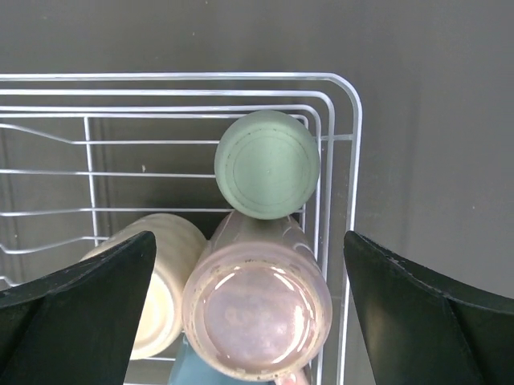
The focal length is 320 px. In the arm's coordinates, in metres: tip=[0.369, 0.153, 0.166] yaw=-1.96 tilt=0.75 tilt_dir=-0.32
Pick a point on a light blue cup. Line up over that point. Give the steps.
Light blue cup: pixel (189, 370)
Going straight down, the gripper lands at: (255, 216)
Gap right in the picture ≈ -0.043 m
Gap up in the picture ≈ -0.101 m
Picture right, in the arm's axes = (cos(yaw), sin(yaw)) = (cos(-1.96), sin(-1.96)) = (-0.379, -0.925)
Picture up, in the arm's axes = (-sin(yaw), cos(yaw)) = (0.925, -0.379)
Move = gap right × picture right + gap up × picture up = -0.043 × (-0.379, -0.925) + (-0.101) × (0.925, -0.379) = (-0.077, 0.078) m
Goal = tip + move = (0.369, 0.153) + (-0.077, 0.078) = (0.292, 0.231) m
Distance to move = √((-0.077)² + 0.078²) = 0.110 m
Lined up before the move (within 0.02 m)? 0.110 ≥ 0.02, so no
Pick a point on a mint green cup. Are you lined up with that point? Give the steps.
Mint green cup: pixel (267, 160)
Going straight down, the gripper lands at: (255, 216)
Gap right in the picture ≈ 0.007 m
Gap up in the picture ≈ 0.035 m
Picture right, in the arm's axes = (cos(yaw), sin(yaw)) = (cos(-1.96), sin(-1.96)) = (-0.379, -0.925)
Picture up, in the arm's axes = (-sin(yaw), cos(yaw)) = (0.925, -0.379)
Move = gap right × picture right + gap up × picture up = 0.007 × (-0.379, -0.925) + 0.035 × (0.925, -0.379) = (0.030, -0.020) m
Goal = tip + move = (0.369, 0.153) + (0.030, -0.020) = (0.399, 0.133) m
Distance to move = √(0.030² + (-0.020)²) = 0.036 m
Lined up (within 0.02 m)? 0.036 ≥ 0.02, so no
